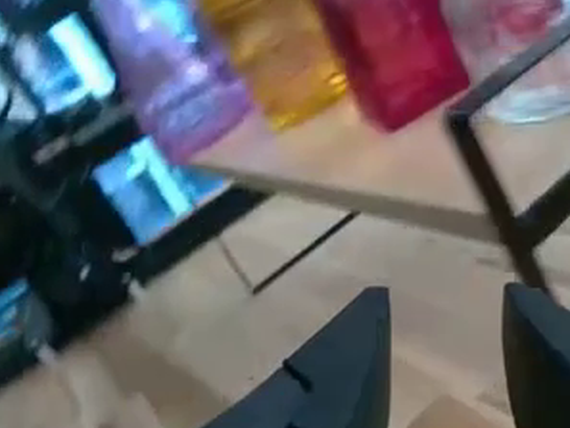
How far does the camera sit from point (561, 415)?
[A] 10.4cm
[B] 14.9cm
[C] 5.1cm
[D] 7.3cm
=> D
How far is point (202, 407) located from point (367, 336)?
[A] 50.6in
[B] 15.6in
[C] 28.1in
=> B
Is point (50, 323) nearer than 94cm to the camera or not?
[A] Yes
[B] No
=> A
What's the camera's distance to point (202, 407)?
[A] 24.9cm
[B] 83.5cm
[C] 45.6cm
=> C
